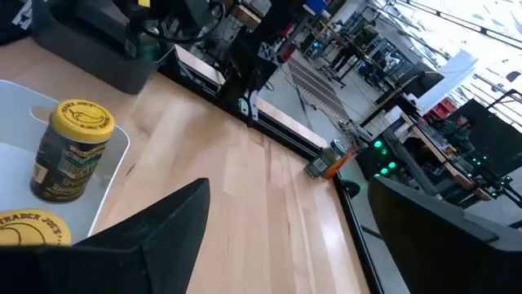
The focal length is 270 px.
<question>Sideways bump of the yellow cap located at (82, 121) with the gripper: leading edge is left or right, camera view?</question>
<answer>left</answer>
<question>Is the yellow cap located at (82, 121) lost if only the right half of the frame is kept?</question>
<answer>yes</answer>
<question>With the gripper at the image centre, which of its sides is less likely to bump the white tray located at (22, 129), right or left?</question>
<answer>right</answer>
